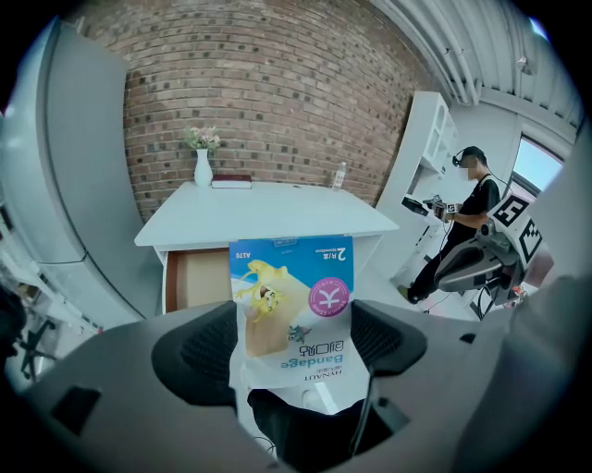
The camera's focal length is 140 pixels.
The small bandage packet seen at (x=293, y=304) sits 8.2 cm from the camera.
Judging by eye, the drawer seen at (x=196, y=279) is 54.7 cm from the camera.
From the viewpoint of this photo, the surface at (x=264, y=172) is 94.1 cm away.
The image puts the surface at (x=377, y=305) at a depth of 6.8 cm.
From where the picture was taken, the surface at (x=391, y=234) is about 142.2 cm away.
